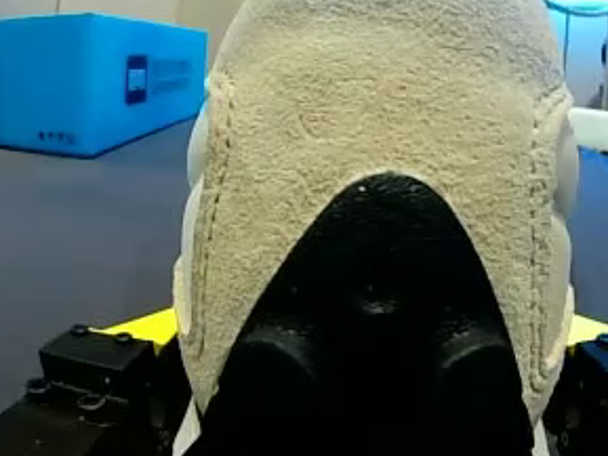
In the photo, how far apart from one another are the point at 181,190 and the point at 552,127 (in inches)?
11.97

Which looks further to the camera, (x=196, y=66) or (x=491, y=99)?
(x=196, y=66)

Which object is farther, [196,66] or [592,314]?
[196,66]

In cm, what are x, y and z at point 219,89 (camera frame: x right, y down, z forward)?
(-1.5, -2.3, 7.3)

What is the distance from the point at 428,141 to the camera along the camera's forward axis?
0.07m

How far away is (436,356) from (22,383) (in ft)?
0.45

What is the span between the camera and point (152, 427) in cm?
7.9

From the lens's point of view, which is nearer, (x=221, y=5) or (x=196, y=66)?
(x=196, y=66)

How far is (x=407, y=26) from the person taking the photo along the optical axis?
0.213 feet

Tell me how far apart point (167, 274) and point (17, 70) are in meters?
0.34

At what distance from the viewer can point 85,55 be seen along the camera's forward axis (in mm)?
366

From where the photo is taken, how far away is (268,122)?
69mm

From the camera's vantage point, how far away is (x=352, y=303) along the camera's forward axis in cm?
6.3

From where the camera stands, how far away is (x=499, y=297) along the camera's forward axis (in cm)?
6.4

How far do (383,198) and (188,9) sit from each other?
2895mm

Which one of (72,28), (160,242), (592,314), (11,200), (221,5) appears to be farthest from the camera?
(221,5)

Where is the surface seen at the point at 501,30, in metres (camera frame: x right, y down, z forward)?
(0.033, -0.033, 0.064)

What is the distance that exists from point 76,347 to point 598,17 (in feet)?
7.46

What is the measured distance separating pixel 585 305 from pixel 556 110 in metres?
0.16

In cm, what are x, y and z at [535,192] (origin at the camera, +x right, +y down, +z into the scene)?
(3.7, -0.5, 6.5)

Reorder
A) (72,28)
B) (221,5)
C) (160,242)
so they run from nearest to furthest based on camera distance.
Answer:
(160,242) → (72,28) → (221,5)

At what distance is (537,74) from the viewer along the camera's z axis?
2.57 inches

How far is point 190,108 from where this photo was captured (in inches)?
26.12
